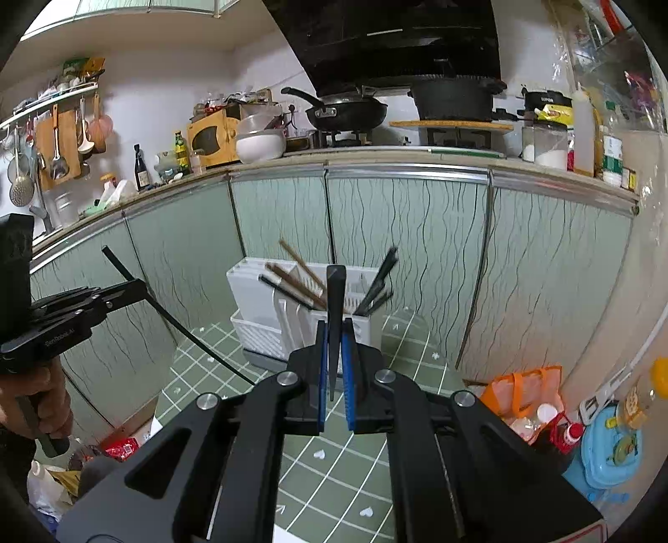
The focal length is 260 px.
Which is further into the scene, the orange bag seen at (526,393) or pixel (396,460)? That's the orange bag seen at (526,393).
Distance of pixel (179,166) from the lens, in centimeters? Around 114.9 cm.
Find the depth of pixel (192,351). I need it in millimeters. Maybe 479 mm.
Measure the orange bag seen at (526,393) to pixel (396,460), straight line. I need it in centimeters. ~72.6 cm
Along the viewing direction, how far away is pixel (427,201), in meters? It's about 0.594 m away.
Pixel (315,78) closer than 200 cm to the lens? yes
